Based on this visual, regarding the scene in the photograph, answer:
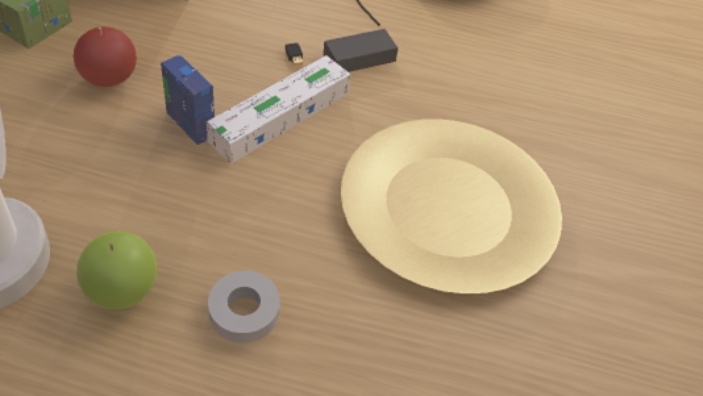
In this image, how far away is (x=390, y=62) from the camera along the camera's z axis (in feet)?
3.276

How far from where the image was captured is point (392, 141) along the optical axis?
89.2cm

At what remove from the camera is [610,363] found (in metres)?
0.752

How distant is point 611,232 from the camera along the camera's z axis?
85.5 cm

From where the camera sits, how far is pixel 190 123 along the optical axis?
859 mm

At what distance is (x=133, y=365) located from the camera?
0.701 metres

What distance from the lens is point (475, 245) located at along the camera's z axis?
82.0 cm

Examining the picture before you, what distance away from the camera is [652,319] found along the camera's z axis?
0.789 meters
